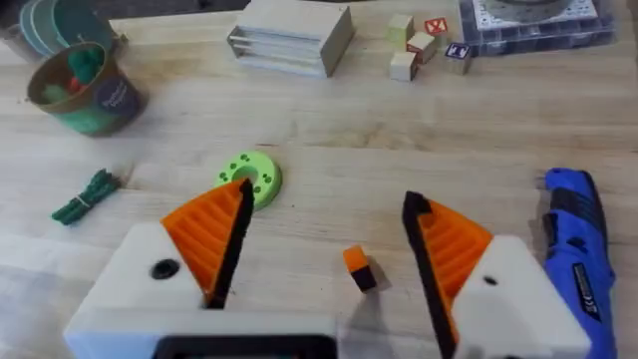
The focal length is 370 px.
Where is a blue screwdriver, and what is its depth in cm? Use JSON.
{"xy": [580, 253], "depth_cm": 33.4}
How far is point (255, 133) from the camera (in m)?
0.55
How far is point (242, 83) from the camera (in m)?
0.61
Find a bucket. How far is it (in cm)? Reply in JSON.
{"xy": [88, 88], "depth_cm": 53.9}
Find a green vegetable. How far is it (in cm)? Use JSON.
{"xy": [86, 195], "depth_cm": 53.5}
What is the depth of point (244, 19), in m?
0.61
